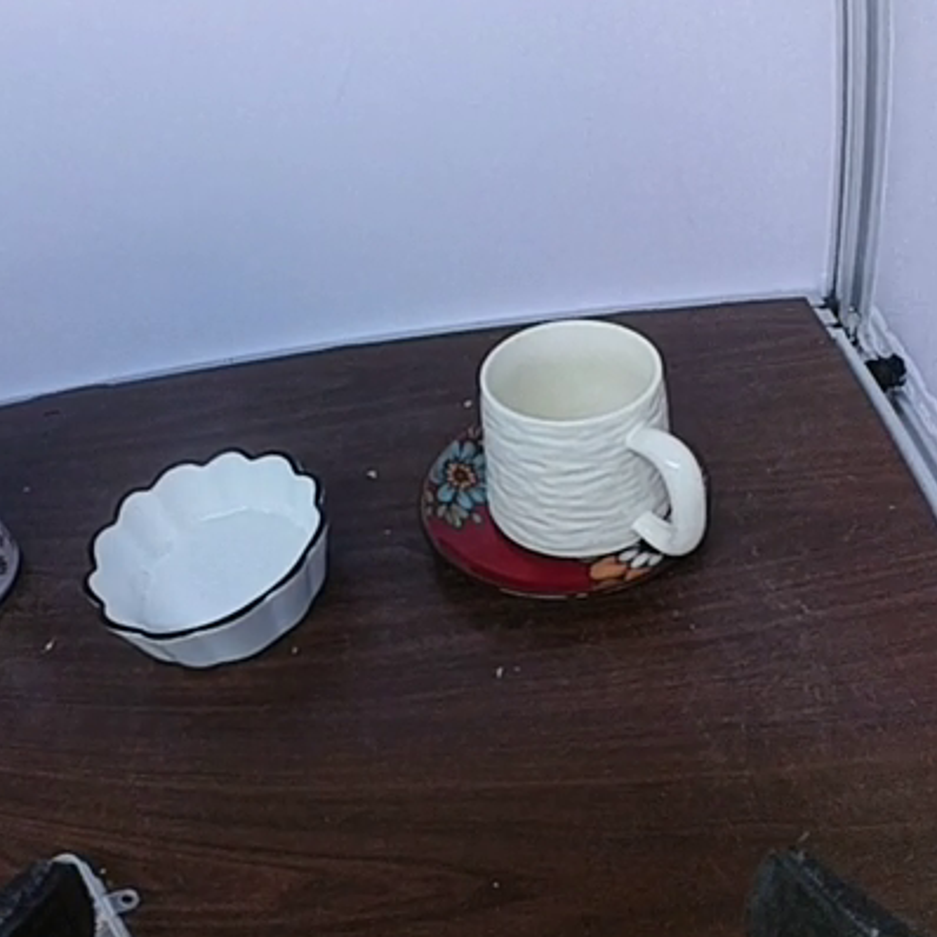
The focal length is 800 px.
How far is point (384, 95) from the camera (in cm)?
52.3
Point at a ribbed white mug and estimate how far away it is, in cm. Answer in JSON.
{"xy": [587, 472], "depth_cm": 36.4}
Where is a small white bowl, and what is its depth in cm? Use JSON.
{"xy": [210, 561], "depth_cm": 45.1}
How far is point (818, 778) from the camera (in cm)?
29.1
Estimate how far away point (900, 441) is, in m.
0.427
